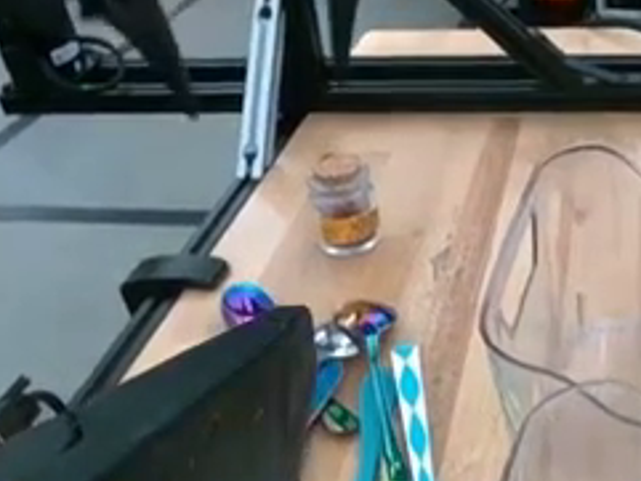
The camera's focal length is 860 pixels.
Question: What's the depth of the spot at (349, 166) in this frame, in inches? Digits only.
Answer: 21.7

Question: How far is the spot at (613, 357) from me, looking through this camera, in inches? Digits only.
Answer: 17.0

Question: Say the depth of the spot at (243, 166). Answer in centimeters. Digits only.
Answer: 66.5

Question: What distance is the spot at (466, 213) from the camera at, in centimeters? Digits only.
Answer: 57.3

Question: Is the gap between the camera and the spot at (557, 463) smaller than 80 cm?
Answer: Yes

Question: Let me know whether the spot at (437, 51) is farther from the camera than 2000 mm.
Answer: No

